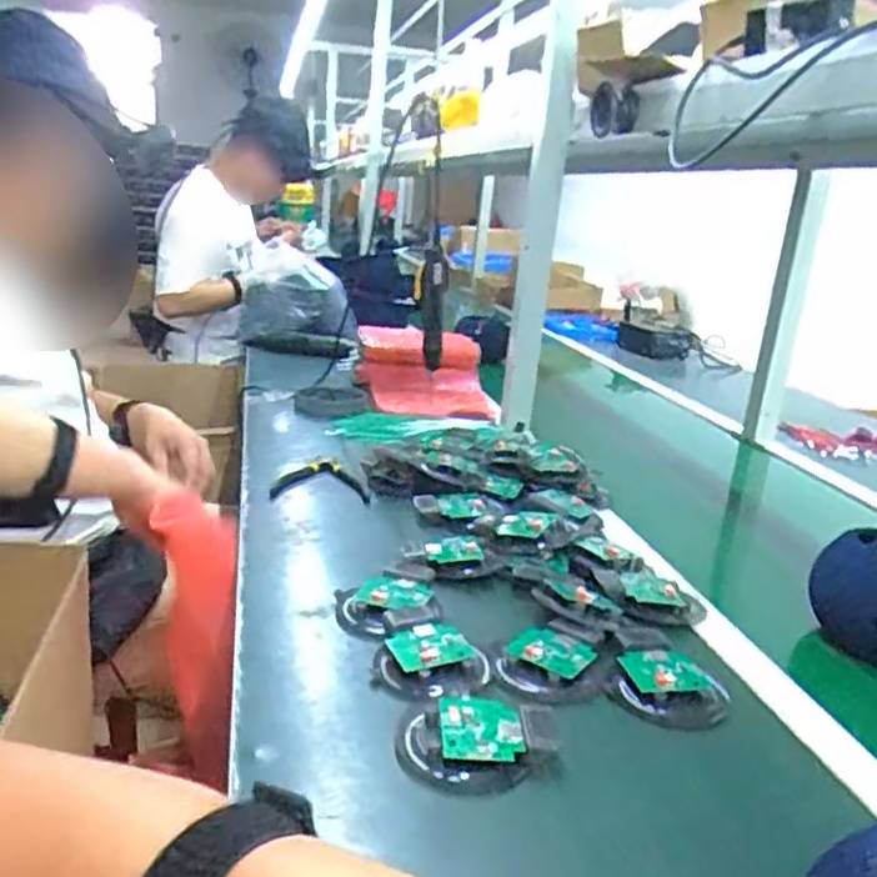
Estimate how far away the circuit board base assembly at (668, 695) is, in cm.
64.4
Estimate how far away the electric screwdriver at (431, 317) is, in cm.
130.8
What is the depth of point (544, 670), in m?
0.65
